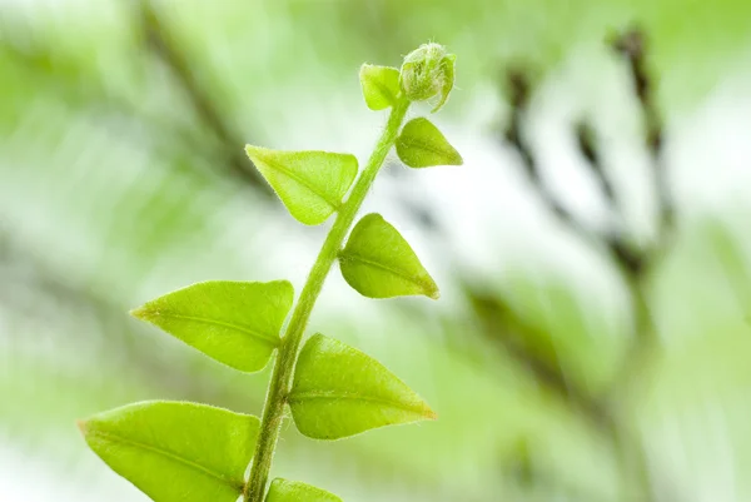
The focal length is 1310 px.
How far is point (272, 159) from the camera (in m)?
0.15
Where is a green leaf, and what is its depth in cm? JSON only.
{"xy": [225, 319], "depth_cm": 15.4}
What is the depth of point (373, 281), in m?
0.15
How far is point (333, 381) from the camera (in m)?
0.15
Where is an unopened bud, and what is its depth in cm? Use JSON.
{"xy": [428, 74], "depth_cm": 14.0}
